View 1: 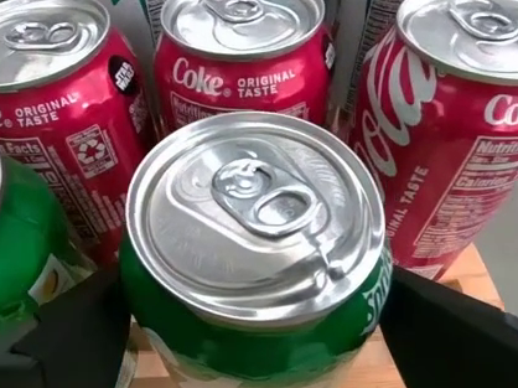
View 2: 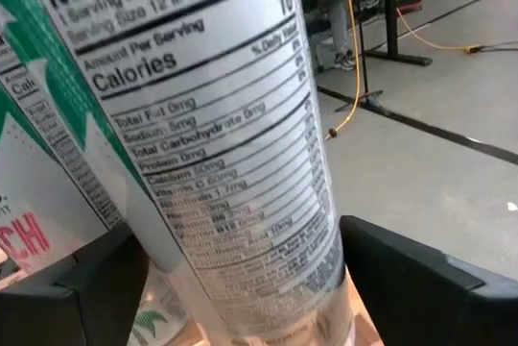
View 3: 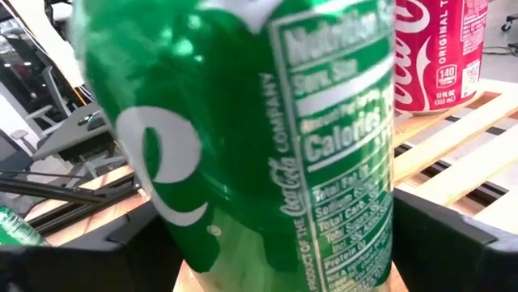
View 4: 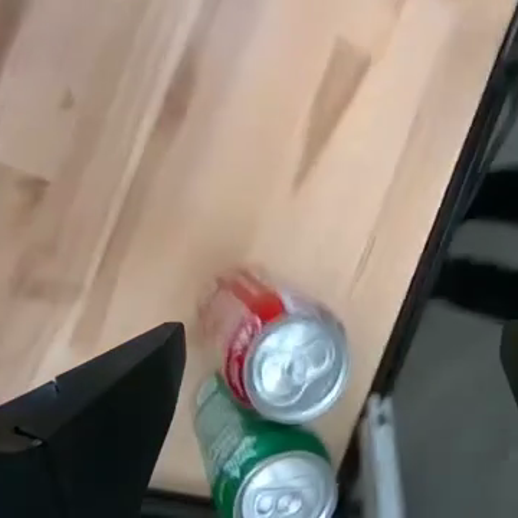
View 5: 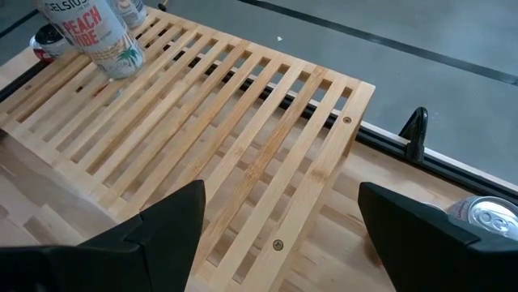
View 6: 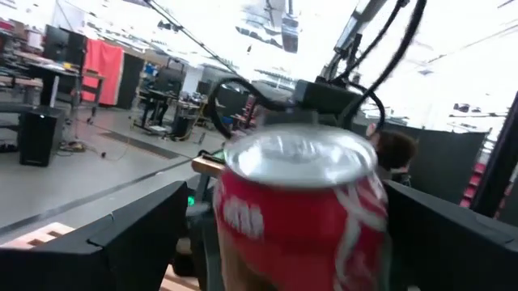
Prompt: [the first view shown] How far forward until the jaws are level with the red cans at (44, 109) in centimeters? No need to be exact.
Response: 3 cm

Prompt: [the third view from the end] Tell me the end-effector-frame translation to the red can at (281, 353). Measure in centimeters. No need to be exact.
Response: 2 cm to the left, 6 cm down, 9 cm forward

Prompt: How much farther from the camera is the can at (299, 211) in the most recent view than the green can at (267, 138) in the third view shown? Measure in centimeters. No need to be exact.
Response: 3 cm

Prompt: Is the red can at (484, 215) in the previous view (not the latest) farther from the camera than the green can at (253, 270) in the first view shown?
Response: yes

